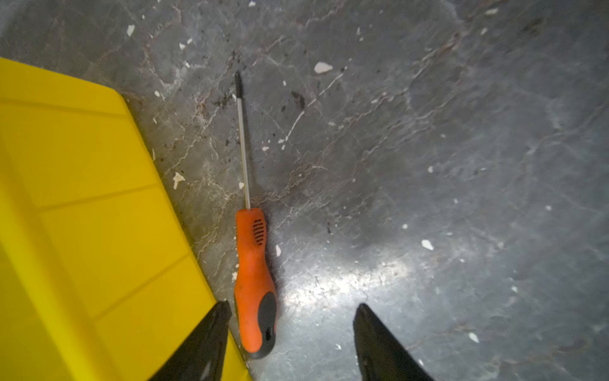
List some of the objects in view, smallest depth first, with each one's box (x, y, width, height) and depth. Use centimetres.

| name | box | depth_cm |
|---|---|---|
| yellow plastic bin | [0, 58, 215, 323] | 9.7 |
| orange screwdriver | [234, 72, 43, 287] | 12.3 |

